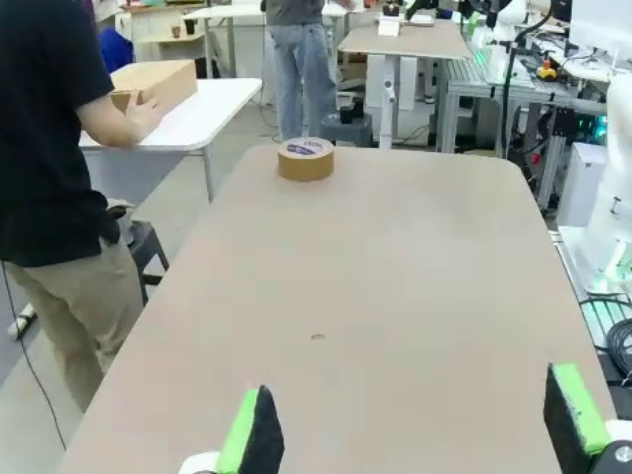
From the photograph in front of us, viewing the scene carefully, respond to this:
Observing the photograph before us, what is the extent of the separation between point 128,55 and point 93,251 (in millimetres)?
3267

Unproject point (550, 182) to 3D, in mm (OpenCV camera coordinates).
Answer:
(1219, -287, 2382)

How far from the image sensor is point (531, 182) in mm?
2610

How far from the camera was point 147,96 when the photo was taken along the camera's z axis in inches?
47.94

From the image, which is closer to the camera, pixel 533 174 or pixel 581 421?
pixel 581 421

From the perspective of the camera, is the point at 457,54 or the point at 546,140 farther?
the point at 546,140

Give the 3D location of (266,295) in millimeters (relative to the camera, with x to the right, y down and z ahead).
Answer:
(-68, 79, 674)

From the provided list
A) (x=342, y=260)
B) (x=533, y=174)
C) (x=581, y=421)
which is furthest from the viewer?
(x=533, y=174)

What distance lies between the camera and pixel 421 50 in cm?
187.5

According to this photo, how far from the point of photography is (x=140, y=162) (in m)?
3.162

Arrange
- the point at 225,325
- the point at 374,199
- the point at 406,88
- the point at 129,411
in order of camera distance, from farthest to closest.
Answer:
the point at 406,88
the point at 374,199
the point at 225,325
the point at 129,411

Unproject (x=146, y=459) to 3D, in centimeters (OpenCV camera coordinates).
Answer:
(-17.8, 22.6, 45.5)

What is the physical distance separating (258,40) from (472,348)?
333.2cm

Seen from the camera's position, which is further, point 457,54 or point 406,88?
point 406,88

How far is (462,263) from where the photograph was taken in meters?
0.720

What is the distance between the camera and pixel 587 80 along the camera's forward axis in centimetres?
206.7

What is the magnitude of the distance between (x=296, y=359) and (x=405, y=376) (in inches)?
5.06

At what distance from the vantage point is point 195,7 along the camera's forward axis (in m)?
3.733

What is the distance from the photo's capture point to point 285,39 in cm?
237.4

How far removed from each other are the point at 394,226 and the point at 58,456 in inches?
53.08

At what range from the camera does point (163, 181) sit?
292.4 cm

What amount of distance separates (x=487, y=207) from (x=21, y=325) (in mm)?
1886

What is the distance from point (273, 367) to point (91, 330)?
644 millimetres
